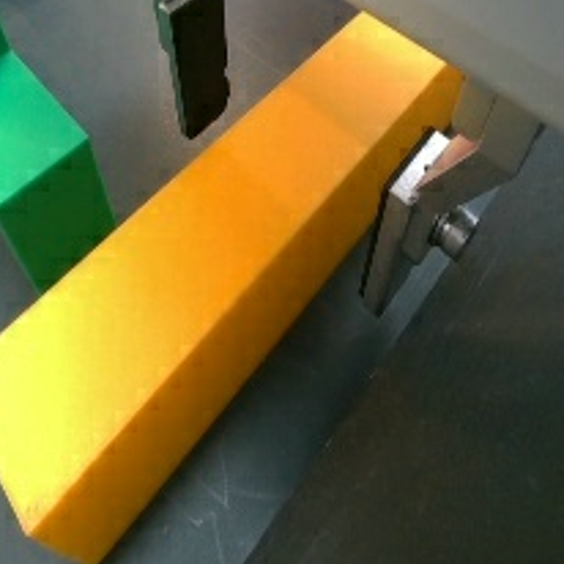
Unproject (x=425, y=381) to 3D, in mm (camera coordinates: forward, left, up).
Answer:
(112, -37, -19)

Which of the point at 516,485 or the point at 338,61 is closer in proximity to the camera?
the point at 516,485

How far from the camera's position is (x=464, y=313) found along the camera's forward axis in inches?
4.81

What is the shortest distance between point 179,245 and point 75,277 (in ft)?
0.091

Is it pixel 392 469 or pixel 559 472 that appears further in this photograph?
pixel 392 469

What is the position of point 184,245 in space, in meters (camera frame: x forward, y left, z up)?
(0.114, 0.026, 0.007)

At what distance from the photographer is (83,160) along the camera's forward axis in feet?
0.400

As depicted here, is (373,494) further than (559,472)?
Yes

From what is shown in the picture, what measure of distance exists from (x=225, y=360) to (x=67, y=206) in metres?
0.060

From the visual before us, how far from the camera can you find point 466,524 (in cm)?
7.8

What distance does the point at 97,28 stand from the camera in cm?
22.7

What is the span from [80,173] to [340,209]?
7.9 centimetres

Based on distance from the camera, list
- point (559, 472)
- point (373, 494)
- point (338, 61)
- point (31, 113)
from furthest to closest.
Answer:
1. point (338, 61)
2. point (31, 113)
3. point (373, 494)
4. point (559, 472)

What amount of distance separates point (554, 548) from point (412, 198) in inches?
2.37

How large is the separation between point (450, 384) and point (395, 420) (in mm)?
15

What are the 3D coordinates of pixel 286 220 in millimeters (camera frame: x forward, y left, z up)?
(118, -1, 13)

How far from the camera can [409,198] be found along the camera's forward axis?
0.344 feet

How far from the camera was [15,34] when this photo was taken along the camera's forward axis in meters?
0.224

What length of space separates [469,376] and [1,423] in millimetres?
108

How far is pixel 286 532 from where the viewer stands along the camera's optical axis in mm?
105

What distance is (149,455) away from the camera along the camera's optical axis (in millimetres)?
106

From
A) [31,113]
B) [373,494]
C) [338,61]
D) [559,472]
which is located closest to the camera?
[559,472]

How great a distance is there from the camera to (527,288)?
0.370ft
